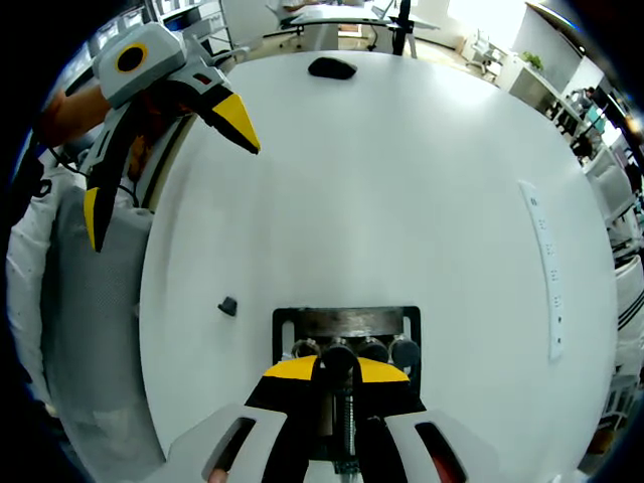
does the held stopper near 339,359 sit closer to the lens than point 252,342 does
Yep

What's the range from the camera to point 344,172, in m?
The camera is 0.237 m from point 344,172.

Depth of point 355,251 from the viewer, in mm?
Approximately 210 mm.

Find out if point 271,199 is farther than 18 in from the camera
Nope

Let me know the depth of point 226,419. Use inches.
1.8 in.

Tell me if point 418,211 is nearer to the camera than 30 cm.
Yep

